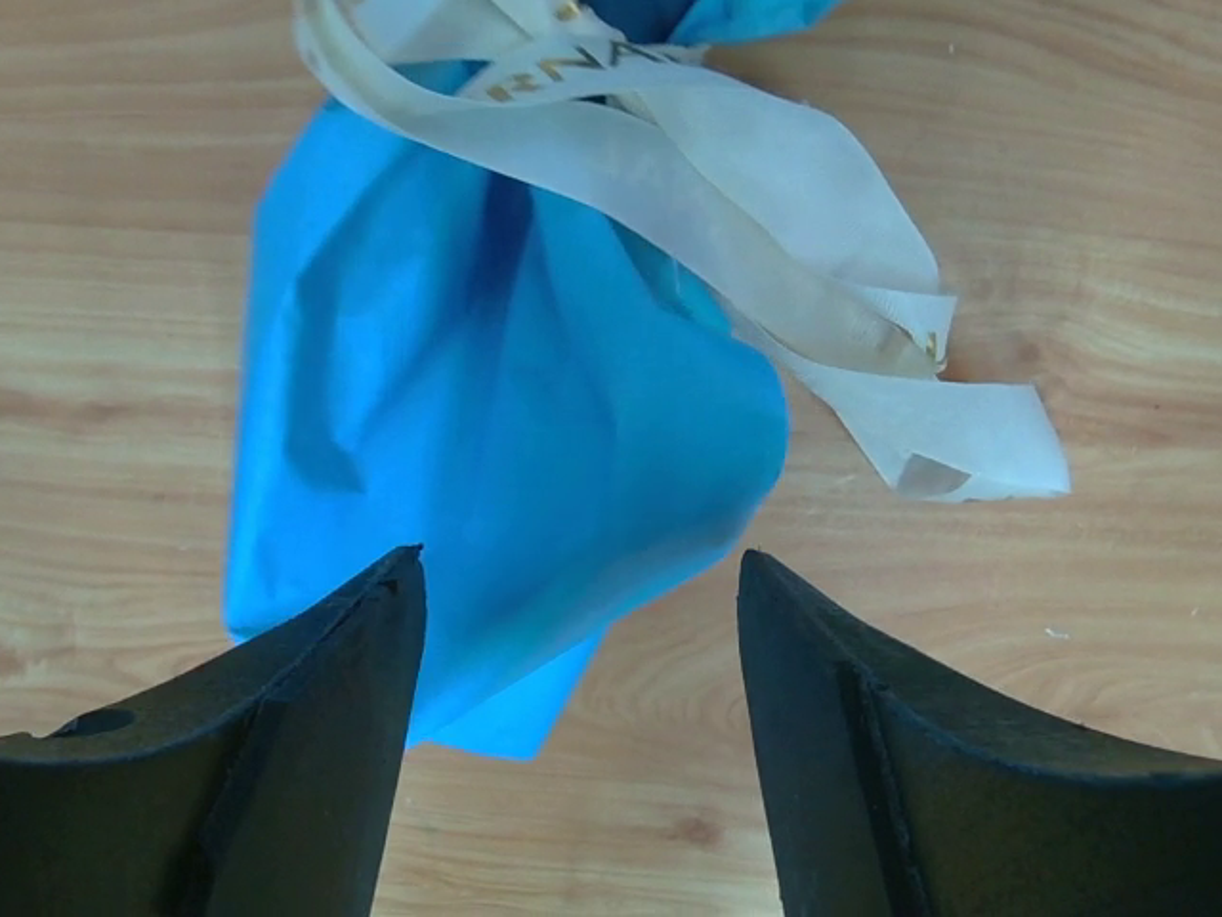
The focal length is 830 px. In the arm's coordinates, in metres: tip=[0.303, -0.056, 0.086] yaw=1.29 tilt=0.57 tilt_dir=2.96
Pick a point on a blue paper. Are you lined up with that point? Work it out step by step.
Blue paper: at (512, 409)
Going straight down, the gripper lands at: (595, 441)
Error right in the image: about -0.016 m
Error up in the image: about 0.022 m
Image right, in the arm's axes = (cos(yaw), sin(yaw)) = (cos(1.29), sin(1.29)) = (0.277, 0.961)
Image up, in the arm's axes = (-sin(yaw), cos(yaw)) = (-0.961, 0.277)
Move = error right * image right + error up * image up = -0.016 * (0.277, 0.961) + 0.022 * (-0.961, 0.277) = (-0.026, -0.009) m
Goal = tip + move = (0.303, -0.056) + (-0.026, -0.009) = (0.277, -0.065) m
Distance to move = sqrt((-0.026)^2 + (-0.009)^2) = 0.028 m
Lined up (within 0.02 m)? 0.028 >= 0.02, so no
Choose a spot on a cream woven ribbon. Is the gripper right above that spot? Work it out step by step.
Cream woven ribbon: at (720, 167)
Going straight down, the gripper lands at: (595, 441)
Error right in the image: about 0.022 m
Error up in the image: about 0.069 m
Image right, in the arm's axes = (cos(yaw), sin(yaw)) = (cos(1.29), sin(1.29)) = (0.277, 0.961)
Image up, in the arm's axes = (-sin(yaw), cos(yaw)) = (-0.961, 0.277)
Move = error right * image right + error up * image up = 0.022 * (0.277, 0.961) + 0.069 * (-0.961, 0.277) = (-0.060, 0.040) m
Goal = tip + move = (0.303, -0.056) + (-0.060, 0.040) = (0.243, -0.016) m
Distance to move = sqrt((-0.060)^2 + 0.040^2) = 0.072 m
Lined up (within 0.02 m)? 0.072 >= 0.02, so no
